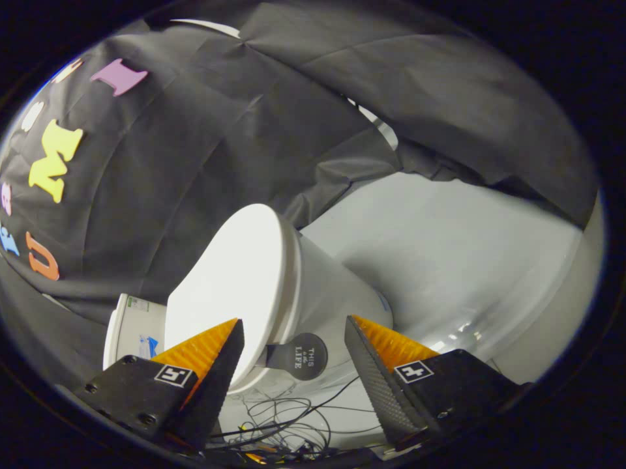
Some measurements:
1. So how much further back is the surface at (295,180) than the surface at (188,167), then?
236 millimetres
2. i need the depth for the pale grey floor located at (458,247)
478 millimetres
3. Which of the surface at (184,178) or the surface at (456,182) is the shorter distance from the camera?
the surface at (456,182)
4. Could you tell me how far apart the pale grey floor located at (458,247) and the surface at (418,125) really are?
402 millimetres
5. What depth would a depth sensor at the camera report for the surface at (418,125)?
452 millimetres
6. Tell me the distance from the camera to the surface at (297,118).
725 millimetres
